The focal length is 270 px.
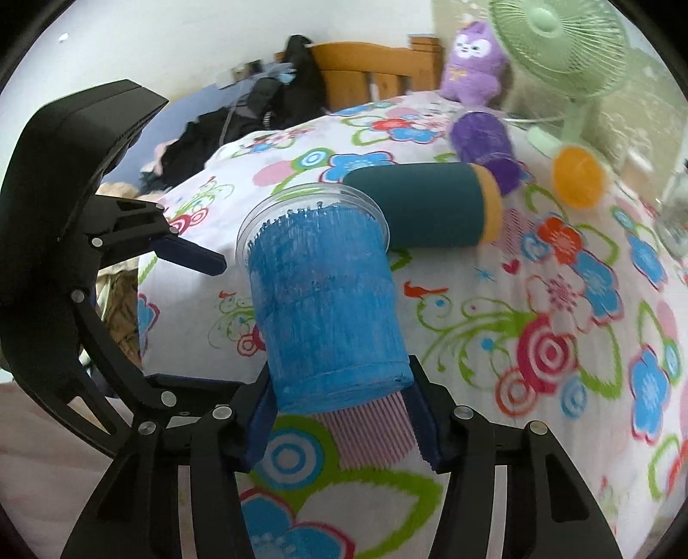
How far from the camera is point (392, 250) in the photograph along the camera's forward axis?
199 mm

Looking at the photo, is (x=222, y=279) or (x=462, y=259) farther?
(x=222, y=279)

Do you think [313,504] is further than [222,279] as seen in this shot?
No

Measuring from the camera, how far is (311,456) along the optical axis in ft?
0.414

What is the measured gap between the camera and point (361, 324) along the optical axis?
0.085 m

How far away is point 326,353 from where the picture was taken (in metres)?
0.080

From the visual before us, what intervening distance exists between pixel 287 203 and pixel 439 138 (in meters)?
0.312

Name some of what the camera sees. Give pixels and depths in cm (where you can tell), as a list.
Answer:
- blue painted plastic cup (323, 310): 8.5 cm
- green fan (559, 47)

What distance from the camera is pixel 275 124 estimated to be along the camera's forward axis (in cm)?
83.4

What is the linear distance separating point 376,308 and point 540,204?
25.0cm

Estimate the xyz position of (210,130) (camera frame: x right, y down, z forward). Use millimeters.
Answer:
(-560, -693, 864)

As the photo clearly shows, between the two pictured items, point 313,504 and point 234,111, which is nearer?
point 313,504

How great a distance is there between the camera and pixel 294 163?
1.011 feet

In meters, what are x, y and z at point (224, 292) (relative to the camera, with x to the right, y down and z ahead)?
(-0.097, -0.002, 0.203)

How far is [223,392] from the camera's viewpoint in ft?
0.368

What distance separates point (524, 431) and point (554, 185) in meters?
0.295

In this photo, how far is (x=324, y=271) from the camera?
0.090 meters
